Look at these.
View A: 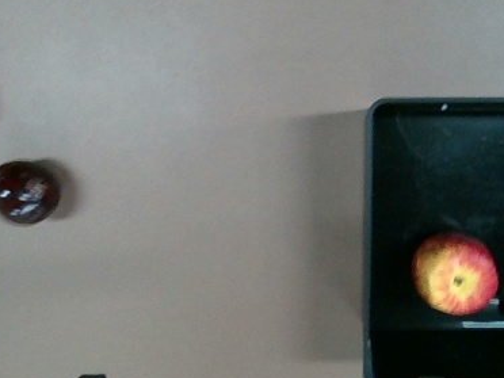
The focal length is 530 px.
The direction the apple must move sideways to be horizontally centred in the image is left.
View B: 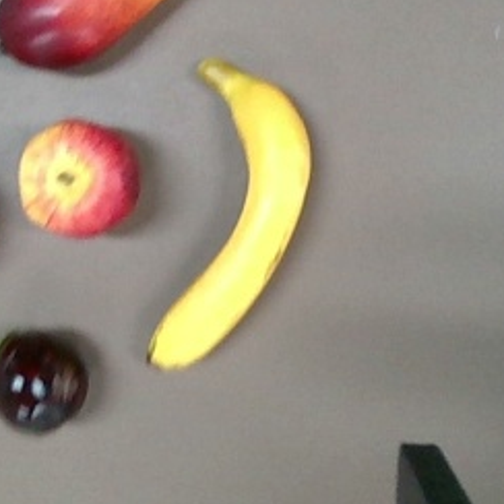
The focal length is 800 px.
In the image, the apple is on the left.
